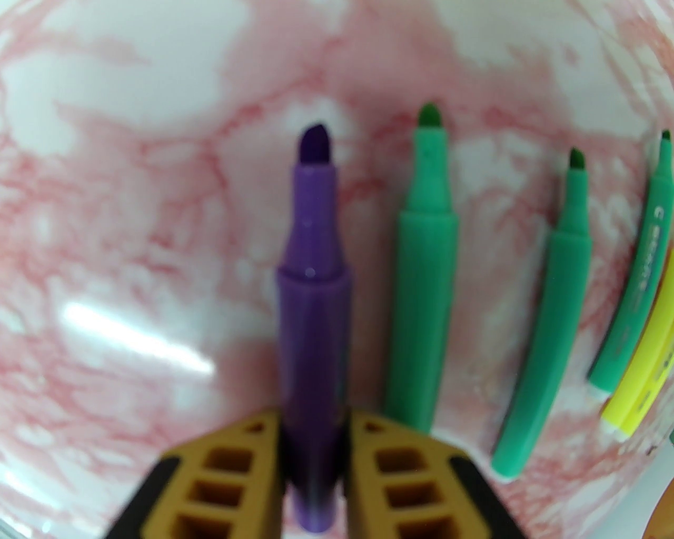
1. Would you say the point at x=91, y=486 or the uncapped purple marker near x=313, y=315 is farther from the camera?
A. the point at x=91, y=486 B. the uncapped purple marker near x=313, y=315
A
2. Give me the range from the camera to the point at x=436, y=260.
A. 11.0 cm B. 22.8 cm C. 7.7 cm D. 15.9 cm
C
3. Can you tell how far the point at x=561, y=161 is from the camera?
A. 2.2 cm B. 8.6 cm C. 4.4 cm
B
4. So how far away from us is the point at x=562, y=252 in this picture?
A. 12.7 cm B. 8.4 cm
B
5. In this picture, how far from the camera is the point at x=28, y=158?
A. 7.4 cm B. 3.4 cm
A
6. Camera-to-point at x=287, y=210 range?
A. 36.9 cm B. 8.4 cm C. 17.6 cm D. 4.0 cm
B
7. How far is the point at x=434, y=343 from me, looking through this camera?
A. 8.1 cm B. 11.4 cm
A
